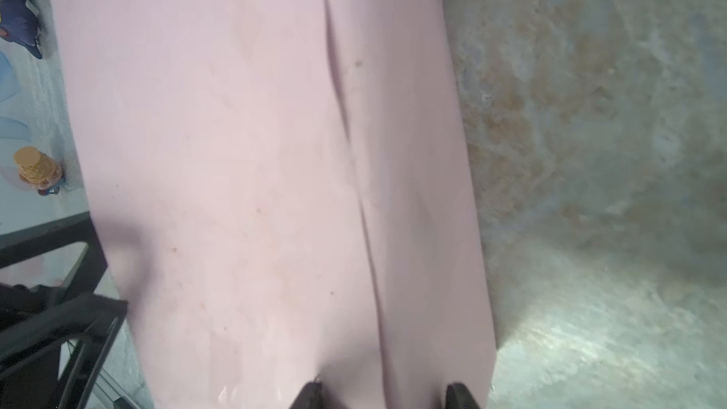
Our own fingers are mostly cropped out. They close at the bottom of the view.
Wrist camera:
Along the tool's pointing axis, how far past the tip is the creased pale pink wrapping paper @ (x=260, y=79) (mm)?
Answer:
roughly 21 mm
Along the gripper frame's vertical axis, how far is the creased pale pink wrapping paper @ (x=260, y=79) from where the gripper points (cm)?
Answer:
up: 7.6 cm
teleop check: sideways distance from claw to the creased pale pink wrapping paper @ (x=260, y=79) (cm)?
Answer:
left: 3.0 cm
